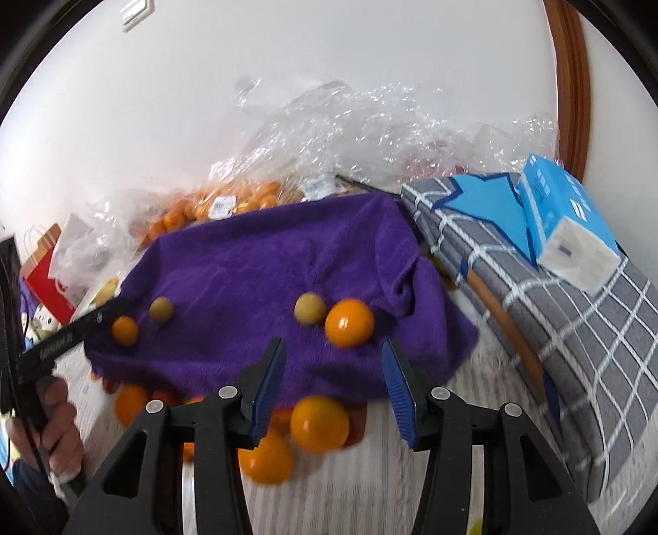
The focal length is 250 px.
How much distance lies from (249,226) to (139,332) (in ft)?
0.61

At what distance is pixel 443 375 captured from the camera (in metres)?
0.14

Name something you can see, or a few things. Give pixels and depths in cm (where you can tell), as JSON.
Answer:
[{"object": "orange fruit", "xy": [350, 322], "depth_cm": 15.8}, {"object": "yellow-green fruit", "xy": [309, 309], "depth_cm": 18.3}, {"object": "red box", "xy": [45, 280]}, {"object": "grey checked cushion", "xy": [576, 330]}, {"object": "blue tissue pack", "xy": [567, 222]}]

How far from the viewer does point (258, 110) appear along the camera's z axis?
13.48 inches

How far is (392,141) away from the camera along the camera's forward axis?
330mm

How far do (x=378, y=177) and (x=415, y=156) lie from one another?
0.08 metres

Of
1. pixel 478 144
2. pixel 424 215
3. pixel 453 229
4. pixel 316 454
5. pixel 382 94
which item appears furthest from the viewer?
pixel 478 144

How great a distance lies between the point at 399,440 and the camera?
5.01 inches

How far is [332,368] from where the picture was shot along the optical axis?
0.13m

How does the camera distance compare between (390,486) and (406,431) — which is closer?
(406,431)

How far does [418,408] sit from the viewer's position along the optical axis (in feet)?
0.22

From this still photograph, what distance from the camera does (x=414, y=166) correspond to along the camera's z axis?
0.32 meters

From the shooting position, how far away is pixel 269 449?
0.11 m

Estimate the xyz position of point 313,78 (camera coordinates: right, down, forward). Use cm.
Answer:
(-3.3, -32.2, 30.9)

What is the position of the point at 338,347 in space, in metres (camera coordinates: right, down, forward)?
(0.003, 0.045, 0.165)

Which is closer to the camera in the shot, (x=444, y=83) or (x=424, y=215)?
(x=424, y=215)

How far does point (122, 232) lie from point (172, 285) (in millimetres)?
161

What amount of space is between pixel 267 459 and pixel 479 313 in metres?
0.18
